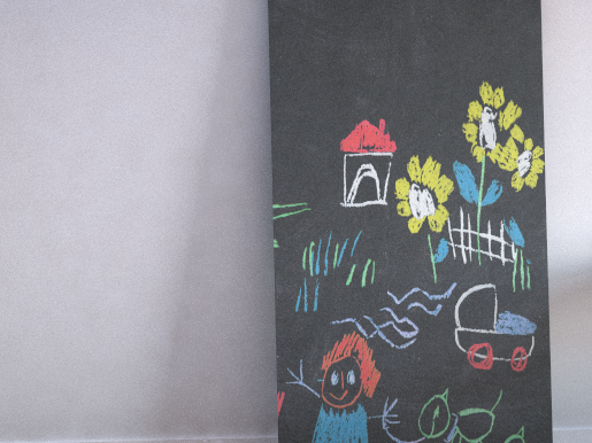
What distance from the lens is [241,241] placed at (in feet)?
12.1

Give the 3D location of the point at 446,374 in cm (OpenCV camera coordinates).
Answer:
(52, 53, 360)

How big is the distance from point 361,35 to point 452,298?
38.4 inches

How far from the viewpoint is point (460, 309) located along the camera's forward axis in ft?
11.9

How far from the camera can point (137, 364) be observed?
145 inches

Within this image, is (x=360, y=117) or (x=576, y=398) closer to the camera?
(x=360, y=117)

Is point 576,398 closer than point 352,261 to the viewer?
No

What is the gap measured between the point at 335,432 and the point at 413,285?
22.8 inches

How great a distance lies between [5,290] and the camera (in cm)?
361

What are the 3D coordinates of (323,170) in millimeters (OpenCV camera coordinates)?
(94, -178, 3572)

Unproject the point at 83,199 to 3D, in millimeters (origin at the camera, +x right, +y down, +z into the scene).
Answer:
(-765, -81, 3612)

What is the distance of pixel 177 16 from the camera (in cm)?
360

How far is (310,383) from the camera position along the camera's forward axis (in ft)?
11.7

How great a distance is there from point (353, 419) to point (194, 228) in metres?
0.88

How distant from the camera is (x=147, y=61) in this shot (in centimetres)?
360

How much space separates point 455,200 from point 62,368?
1.53m

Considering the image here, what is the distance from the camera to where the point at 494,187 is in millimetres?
3636

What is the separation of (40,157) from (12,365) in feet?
2.51

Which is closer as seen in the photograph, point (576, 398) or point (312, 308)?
point (312, 308)

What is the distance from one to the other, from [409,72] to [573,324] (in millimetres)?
1113

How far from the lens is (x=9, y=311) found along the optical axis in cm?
361
